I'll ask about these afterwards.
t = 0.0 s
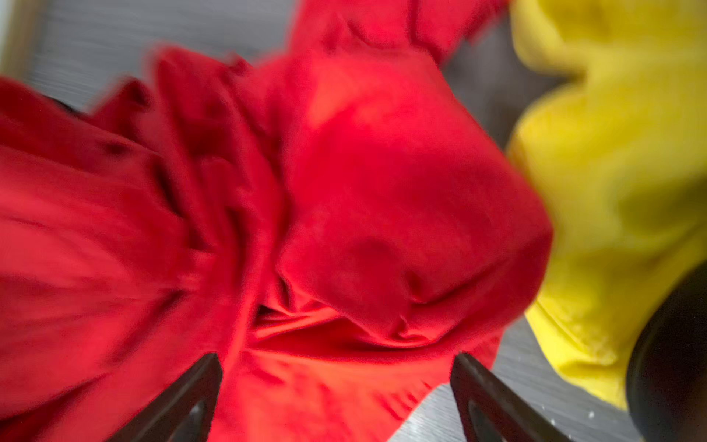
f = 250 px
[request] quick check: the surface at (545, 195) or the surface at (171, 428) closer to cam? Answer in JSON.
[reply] {"answer": "surface at (171, 428)"}
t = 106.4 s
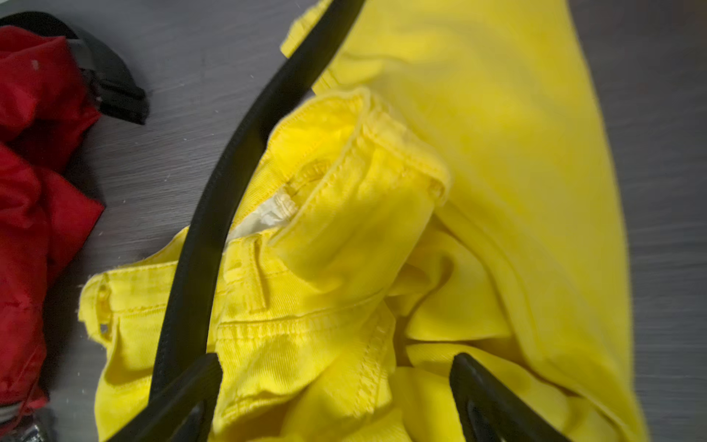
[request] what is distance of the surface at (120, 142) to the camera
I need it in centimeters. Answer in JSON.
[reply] {"answer_cm": 29.1}
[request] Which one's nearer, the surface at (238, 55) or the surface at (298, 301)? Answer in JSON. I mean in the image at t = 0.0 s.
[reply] {"answer": "surface at (298, 301)"}
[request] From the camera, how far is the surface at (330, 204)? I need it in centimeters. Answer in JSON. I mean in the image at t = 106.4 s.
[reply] {"answer_cm": 13.6}
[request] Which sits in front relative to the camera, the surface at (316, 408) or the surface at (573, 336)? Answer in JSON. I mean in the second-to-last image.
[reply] {"answer": "surface at (573, 336)"}
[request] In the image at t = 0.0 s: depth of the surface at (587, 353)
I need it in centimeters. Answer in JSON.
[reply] {"answer_cm": 12.4}
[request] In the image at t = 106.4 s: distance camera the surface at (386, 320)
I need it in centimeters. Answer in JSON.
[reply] {"answer_cm": 15.2}
